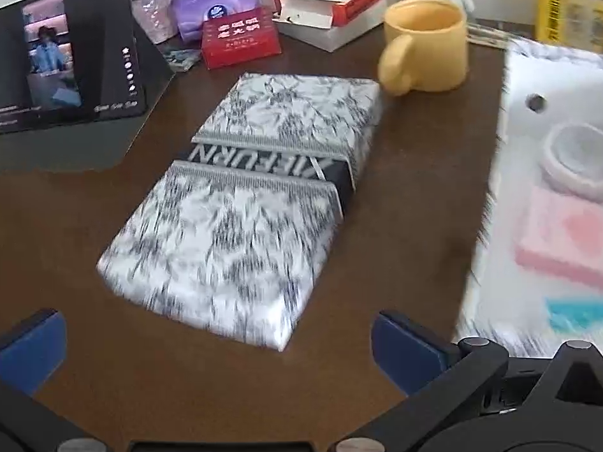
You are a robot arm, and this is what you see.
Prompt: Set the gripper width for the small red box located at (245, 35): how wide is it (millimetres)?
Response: 102mm

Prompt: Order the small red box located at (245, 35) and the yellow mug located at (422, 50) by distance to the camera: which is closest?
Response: the yellow mug

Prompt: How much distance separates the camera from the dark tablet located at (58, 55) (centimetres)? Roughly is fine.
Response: 58cm

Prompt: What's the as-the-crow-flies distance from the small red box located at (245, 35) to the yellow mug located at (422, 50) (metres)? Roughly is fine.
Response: 0.25m

